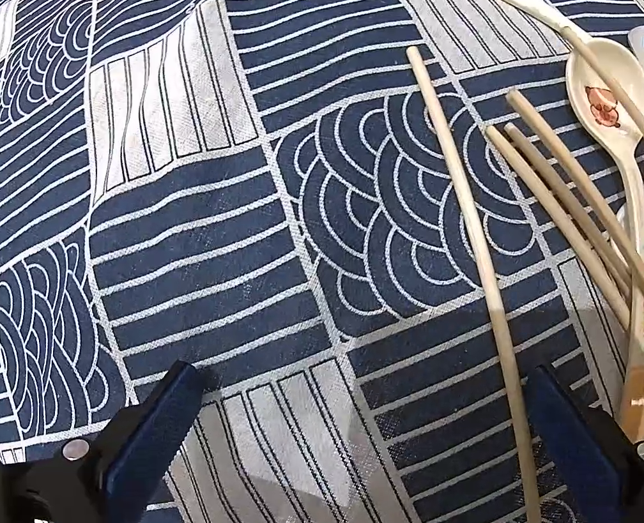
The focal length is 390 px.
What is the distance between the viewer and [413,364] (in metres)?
0.112

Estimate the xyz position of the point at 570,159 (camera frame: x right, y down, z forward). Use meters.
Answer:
(0.073, -0.030, 0.097)

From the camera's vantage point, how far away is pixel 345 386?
0.113 meters

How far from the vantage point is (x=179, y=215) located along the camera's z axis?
127 millimetres

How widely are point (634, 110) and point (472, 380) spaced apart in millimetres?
122

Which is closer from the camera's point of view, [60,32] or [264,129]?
[264,129]

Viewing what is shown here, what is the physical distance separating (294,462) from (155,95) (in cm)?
14.3

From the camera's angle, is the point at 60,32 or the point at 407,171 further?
the point at 60,32

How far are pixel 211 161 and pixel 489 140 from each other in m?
0.097

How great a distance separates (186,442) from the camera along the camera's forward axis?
0.371 ft

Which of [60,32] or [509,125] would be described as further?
[60,32]

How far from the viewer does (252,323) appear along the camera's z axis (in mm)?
119

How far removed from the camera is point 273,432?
0.367ft

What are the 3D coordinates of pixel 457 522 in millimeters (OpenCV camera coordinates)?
(41, 84, 100)

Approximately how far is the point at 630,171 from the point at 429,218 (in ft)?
0.255

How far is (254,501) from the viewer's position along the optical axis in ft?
0.354

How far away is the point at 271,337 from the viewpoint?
11.7cm

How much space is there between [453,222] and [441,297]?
24 millimetres

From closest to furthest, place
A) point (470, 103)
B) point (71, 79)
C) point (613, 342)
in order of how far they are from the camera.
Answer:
point (613, 342)
point (470, 103)
point (71, 79)

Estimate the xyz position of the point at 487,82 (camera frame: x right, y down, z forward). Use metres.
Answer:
(0.061, -0.068, 0.128)

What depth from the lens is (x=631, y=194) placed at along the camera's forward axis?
10.2cm

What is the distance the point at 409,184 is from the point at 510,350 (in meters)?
0.062

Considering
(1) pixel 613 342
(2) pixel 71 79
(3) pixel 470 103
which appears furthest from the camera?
(2) pixel 71 79
